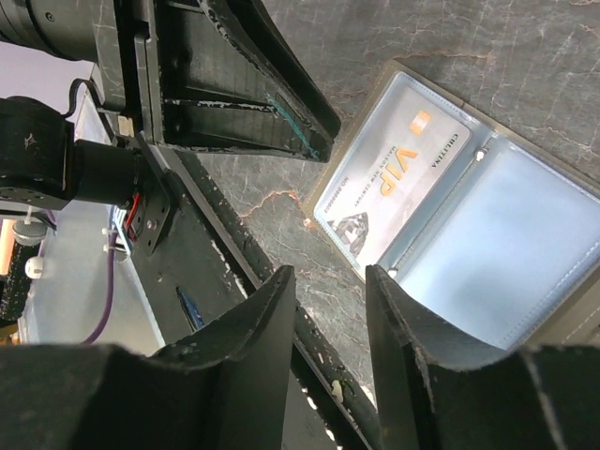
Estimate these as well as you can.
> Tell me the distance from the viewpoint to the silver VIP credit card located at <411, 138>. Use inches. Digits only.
7.8
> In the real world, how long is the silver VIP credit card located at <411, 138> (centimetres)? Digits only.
9.2
